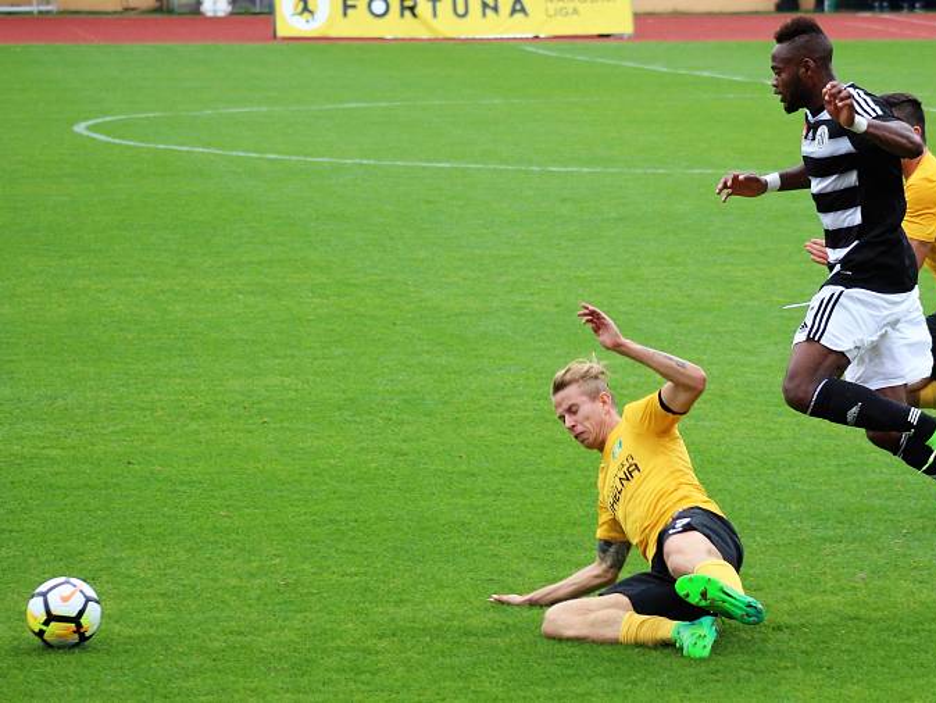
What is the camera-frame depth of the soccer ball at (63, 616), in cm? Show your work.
Edge pixels: (24, 612), (102, 612)
Physical size parallel to the image plane: about 28.7 cm
Size in the image = 102 - 24 = 78 px
Focal length: about 3280 px
Distance from the camera = focal length * physical size / size in the image = 3280 * 28.7 / 78 = 1206.9 cm
